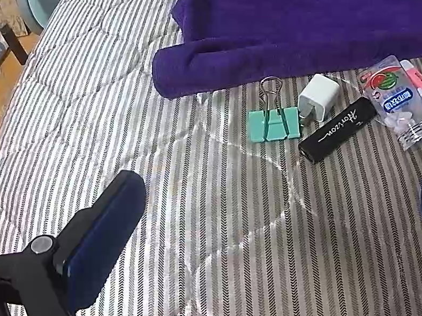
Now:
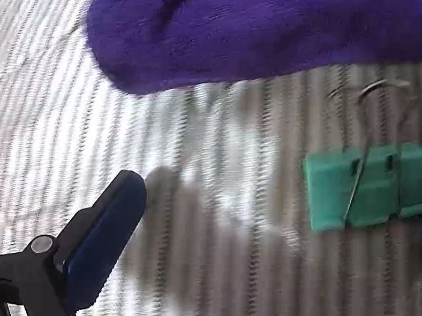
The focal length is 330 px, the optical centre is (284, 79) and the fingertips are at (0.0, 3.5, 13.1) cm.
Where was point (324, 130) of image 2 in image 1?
[252, 106]
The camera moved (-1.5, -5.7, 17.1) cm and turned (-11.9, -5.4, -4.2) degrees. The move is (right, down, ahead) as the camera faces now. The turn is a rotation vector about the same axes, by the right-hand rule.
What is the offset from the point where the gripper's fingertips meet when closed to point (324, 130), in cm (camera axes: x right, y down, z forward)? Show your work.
In image 1: (252, 106)
Lens distortion: small
Corrected for the turn = (252, 106) rotated by (11.9, 5.4, 4.2) degrees = (284, 36)
Shift in y = 36 − 130 = -94 px
Pixels from centre = 36 − 79 = -43 px
Depth = (focal length × move down − pixels from centre × move ahead) / shift = (330 × (-5.7) − (-43) × 17.1) / (-94) = (-1881 − (-735.3)) / (-94) = -1145.7 / (-94) = 12.2 cm
Right of the camera = (x − centre x) × depth / focal length = (324 − 284) × 12.2 / 330 = 1.5 cm
Down from the camera = (y − centre y) × depth / focal length = (130 − 79) × 12.2 / 330 = 1.9 cm
From the fingertips = (right, down, depth) − fingertips = (1.5, 1.9, 12.2) − (0.0, 3.5, 13.1) = (1.5, -1.6, -0.9) cm
Between the fingers? maybe
